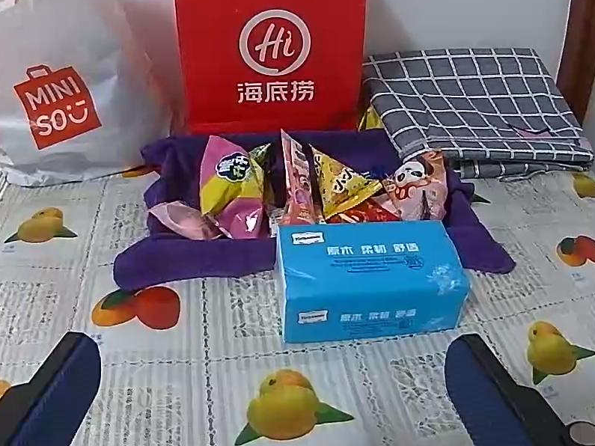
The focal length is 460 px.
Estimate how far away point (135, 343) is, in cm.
36.7
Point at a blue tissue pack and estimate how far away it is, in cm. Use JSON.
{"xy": [353, 280], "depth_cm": 34.9}
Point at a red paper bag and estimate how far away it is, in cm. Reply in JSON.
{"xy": [270, 17], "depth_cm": 49.9}
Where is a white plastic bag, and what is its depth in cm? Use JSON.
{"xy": [58, 84], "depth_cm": 47.5}
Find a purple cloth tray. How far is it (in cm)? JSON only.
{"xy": [162, 257], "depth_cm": 41.4}
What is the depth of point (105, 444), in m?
0.289
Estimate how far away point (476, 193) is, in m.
0.539
